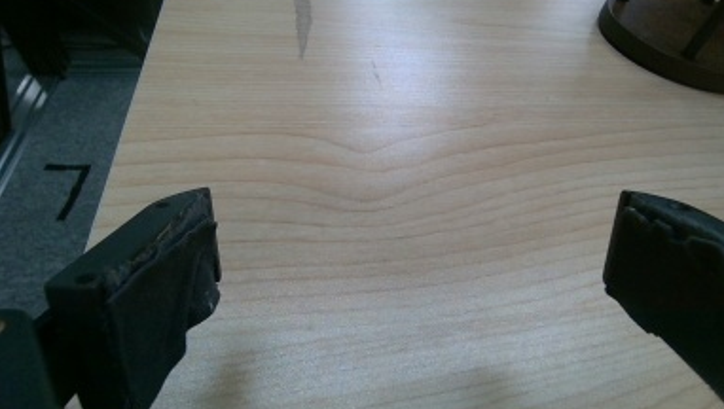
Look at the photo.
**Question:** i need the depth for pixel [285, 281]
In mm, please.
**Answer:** 126 millimetres

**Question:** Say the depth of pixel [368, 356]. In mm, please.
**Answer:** 114 millimetres

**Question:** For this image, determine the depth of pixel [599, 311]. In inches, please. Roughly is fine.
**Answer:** 5 inches

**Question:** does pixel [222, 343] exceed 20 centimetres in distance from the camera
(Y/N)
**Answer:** N

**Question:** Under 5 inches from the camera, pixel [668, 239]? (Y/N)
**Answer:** Y

